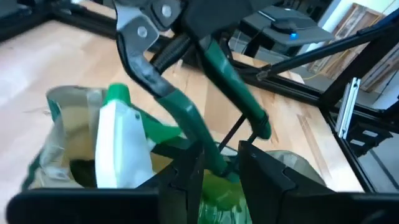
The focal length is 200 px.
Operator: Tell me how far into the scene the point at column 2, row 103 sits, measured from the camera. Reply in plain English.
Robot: The depth of the point at column 2, row 103 is 0.275 m.
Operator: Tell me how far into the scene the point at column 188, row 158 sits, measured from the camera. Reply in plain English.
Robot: The depth of the point at column 188, row 158 is 0.080 m.
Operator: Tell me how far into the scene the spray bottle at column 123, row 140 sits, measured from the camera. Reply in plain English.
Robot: The depth of the spray bottle at column 123, row 140 is 0.118 m.
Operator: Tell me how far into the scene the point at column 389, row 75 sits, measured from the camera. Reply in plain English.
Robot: The depth of the point at column 389, row 75 is 3.026 m.
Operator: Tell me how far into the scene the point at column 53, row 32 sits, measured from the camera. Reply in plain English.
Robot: The depth of the point at column 53, row 32 is 0.428 m.
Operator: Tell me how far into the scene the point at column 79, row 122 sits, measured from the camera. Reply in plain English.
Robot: The depth of the point at column 79, row 122 is 0.137 m.
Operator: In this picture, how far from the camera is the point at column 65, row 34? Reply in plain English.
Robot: Looking through the camera, the point at column 65, row 34 is about 0.436 m away.
